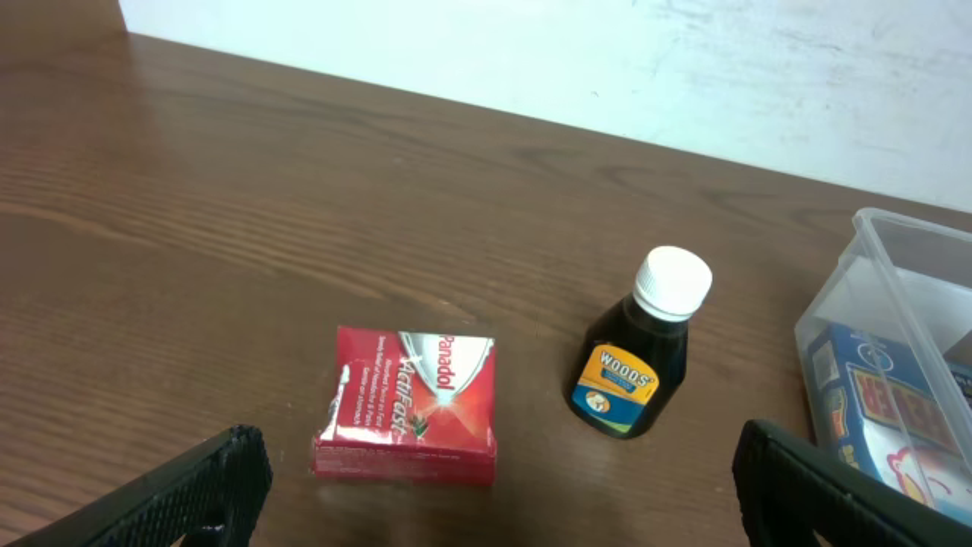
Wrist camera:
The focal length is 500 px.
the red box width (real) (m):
0.076
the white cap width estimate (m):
0.030
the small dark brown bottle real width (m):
0.047
